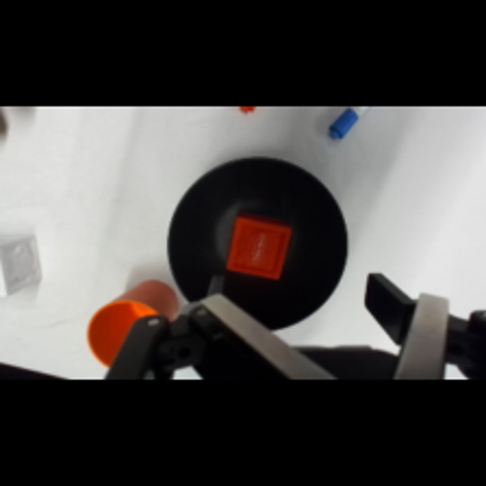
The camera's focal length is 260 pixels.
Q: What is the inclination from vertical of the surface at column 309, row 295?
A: 24°
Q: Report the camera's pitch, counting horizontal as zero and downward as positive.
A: 78°
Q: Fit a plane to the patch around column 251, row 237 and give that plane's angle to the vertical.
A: 87°
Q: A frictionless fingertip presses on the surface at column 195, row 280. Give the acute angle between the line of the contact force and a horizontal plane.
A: 26°
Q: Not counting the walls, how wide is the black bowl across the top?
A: 16.4 cm
